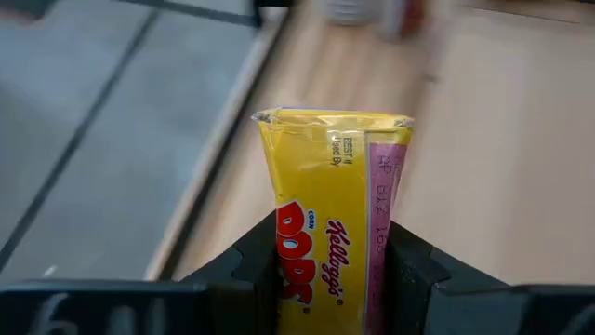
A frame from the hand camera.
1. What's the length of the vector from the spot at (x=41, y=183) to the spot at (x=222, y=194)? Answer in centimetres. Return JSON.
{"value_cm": 160.2}
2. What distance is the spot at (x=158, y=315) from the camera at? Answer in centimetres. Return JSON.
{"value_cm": 3.6}
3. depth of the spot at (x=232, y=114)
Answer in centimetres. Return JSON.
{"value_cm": 54.1}
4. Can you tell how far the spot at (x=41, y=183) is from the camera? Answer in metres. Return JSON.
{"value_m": 1.545}
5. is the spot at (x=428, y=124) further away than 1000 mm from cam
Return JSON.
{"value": false}
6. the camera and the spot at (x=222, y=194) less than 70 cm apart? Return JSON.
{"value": true}
